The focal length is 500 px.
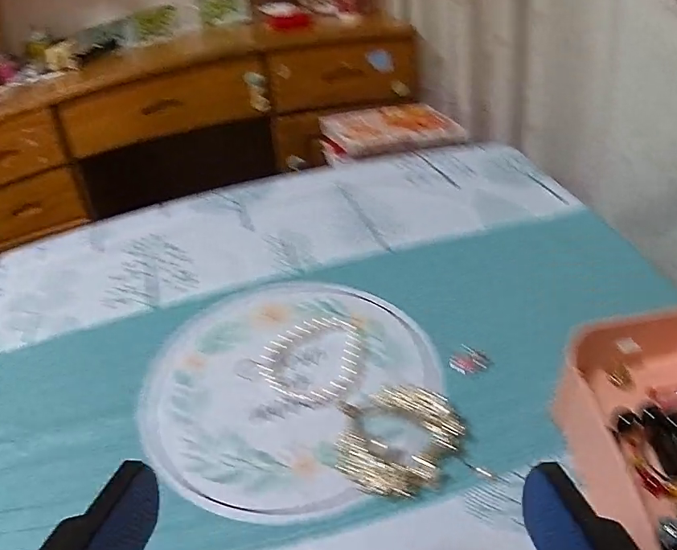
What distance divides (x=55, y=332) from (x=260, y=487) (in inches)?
10.09

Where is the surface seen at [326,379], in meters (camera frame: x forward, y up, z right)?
(0.324, -0.069, -0.008)

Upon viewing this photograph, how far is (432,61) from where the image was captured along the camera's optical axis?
1070mm

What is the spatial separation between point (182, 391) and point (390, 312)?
0.16 m

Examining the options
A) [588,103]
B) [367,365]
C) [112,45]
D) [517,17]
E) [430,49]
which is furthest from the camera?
[112,45]

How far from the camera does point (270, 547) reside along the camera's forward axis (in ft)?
0.76

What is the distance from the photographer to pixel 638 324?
0.28 metres

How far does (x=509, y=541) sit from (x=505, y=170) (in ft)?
1.42

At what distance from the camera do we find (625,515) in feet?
0.63

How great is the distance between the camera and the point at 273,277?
16.51 inches

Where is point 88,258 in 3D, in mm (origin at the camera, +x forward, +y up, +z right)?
(477, 23, -263)

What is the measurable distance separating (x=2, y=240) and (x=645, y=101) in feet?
4.56

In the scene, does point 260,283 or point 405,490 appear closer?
point 405,490

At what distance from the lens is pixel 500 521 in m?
0.23

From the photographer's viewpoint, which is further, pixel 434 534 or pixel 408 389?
pixel 408 389

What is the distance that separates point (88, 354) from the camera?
363 mm

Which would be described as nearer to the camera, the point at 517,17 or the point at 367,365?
the point at 367,365

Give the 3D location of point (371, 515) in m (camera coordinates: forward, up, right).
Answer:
(0.243, -0.129, 0.018)

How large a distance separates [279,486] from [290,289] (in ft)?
0.58

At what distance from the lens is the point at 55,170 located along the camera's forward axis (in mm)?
1047

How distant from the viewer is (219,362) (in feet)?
1.13

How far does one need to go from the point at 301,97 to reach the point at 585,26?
0.68 m

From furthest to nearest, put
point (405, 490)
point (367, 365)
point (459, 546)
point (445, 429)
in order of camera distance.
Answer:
point (367, 365) > point (445, 429) > point (405, 490) > point (459, 546)
